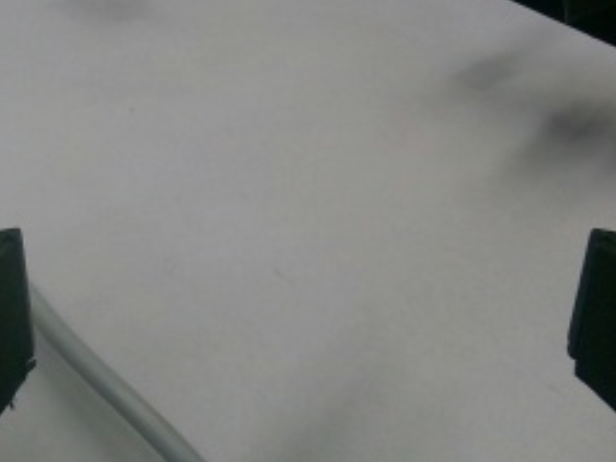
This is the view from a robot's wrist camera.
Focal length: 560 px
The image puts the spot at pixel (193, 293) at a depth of 19.6 cm.
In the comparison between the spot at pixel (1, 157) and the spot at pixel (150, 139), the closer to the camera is the spot at pixel (1, 157).
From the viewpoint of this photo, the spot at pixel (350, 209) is 25.7 cm away.
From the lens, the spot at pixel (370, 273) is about 23.2 cm away.
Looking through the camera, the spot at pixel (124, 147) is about 24.0 cm away.
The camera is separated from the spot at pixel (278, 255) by 22.3 cm.
